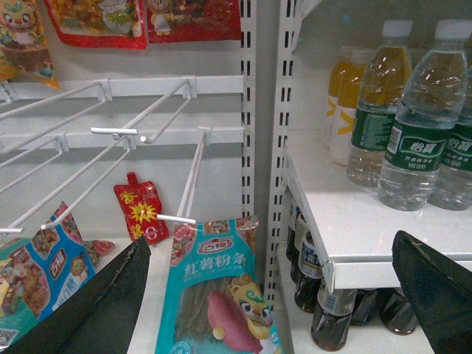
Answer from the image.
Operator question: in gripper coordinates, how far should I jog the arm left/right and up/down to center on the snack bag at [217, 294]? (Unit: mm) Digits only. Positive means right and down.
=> -52, 348
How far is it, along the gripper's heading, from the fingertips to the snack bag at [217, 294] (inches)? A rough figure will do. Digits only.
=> 10
